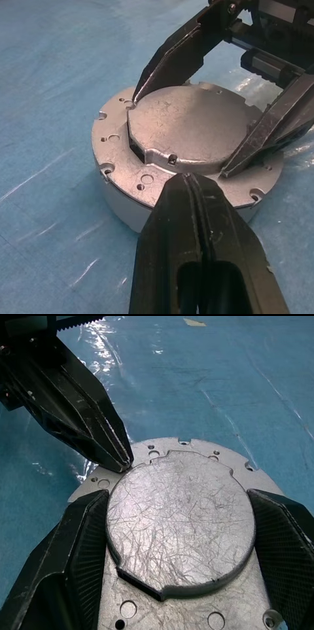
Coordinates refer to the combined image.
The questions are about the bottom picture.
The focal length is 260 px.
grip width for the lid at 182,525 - 0.054 m.
